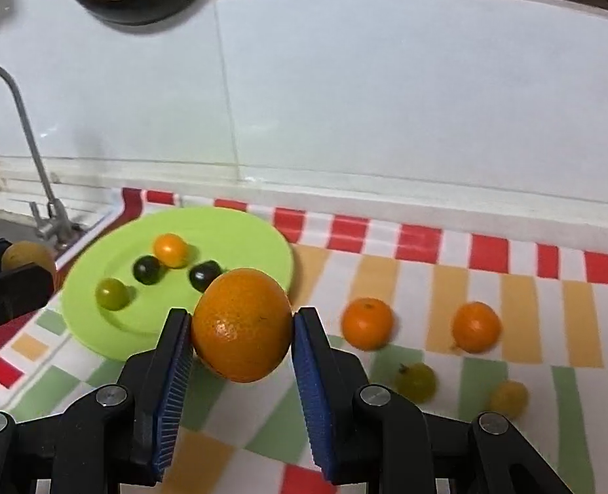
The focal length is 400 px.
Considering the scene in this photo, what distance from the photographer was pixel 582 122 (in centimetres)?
30.6

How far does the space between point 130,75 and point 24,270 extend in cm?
35.7

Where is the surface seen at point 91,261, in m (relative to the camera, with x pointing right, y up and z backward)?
(-0.217, -0.018, -0.375)

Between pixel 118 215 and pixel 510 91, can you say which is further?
pixel 118 215

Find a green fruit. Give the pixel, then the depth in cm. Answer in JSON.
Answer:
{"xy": [415, 380], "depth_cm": 25.5}

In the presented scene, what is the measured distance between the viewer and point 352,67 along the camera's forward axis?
34.2 cm

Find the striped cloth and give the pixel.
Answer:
(597,350)

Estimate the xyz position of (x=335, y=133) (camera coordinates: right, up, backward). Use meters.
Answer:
(0.032, 0.111, -0.387)

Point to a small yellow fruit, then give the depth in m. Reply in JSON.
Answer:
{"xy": [508, 398], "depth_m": 0.233}

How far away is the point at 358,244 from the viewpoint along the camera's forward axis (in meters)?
0.409

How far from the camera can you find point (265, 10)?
1.070ft

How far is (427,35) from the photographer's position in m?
0.306

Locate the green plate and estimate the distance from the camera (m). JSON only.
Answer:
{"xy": [236, 239], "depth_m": 0.405}

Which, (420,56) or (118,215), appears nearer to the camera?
(420,56)

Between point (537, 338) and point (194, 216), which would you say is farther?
point (194, 216)

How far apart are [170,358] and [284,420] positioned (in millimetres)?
187

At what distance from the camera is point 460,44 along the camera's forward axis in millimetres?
302

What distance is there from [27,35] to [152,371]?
1.799 ft

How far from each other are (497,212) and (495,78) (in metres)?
0.130

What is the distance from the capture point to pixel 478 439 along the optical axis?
0.225ft

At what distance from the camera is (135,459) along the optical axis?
6.5cm
